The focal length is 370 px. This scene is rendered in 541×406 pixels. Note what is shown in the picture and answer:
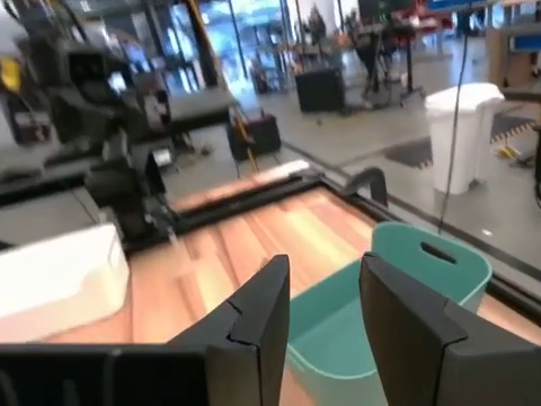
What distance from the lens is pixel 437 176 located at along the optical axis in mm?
2354

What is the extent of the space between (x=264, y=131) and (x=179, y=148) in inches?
42.03

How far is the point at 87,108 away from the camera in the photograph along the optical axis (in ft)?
1.352

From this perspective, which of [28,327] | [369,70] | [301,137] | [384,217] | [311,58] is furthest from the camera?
[311,58]

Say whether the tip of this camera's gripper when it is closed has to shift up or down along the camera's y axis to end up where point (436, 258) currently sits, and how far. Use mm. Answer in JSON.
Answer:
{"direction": "down", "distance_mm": 42}

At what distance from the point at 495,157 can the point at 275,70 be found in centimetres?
323.3

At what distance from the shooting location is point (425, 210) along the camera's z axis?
220.6 cm

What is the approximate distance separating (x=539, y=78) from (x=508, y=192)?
3007mm

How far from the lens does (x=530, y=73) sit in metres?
4.201

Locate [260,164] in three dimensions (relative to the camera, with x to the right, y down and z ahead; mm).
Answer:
(-80, -358, 3411)

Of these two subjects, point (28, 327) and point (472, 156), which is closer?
point (28, 327)

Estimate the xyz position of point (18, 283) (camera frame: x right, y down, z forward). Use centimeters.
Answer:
(-38.7, 12.5, 58.4)

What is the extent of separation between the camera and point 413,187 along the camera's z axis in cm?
249.2

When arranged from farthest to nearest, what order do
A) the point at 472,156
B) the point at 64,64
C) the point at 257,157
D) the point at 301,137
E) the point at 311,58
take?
1. the point at 311,58
2. the point at 301,137
3. the point at 257,157
4. the point at 472,156
5. the point at 64,64

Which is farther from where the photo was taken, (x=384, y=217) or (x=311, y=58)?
(x=311, y=58)

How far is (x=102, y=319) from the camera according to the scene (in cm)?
50.4

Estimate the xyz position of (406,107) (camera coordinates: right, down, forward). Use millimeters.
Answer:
(1651, -1152, 4326)

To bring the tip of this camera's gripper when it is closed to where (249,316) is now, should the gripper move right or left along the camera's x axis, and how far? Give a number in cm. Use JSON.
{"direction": "left", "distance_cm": 2.1}

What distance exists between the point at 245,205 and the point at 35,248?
34.5 cm

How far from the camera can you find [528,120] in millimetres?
3218

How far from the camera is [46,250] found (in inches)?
22.73

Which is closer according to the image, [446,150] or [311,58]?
[446,150]

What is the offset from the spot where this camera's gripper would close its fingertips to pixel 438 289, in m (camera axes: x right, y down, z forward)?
(0.168, 0.076, 0.280)

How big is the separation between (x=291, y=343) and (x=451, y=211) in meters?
2.064

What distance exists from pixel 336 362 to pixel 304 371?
0.093 meters

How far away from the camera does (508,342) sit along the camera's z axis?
5.7cm

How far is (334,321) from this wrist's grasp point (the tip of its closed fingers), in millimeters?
327
